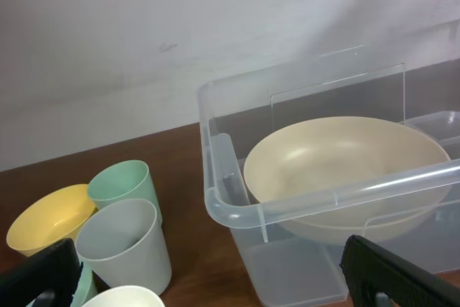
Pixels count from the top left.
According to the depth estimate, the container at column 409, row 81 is 39 centimeters from the camera.
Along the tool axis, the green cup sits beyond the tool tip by 24 centimeters.
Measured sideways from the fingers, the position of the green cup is 12 centimeters left.
